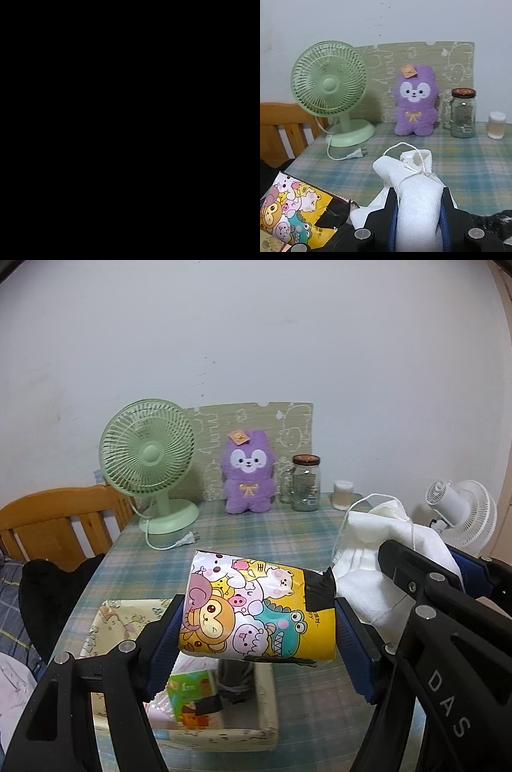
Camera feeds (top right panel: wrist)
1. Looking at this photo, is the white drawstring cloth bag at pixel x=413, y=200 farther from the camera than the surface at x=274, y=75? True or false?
False
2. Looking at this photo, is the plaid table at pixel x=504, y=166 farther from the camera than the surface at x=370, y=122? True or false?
False
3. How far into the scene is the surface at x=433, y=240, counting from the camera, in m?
0.080 metres
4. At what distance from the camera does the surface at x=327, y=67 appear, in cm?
50.9 centimetres
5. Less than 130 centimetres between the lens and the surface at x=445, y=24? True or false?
True
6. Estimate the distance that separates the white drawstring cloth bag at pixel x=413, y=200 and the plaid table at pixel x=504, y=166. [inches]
17.4 inches
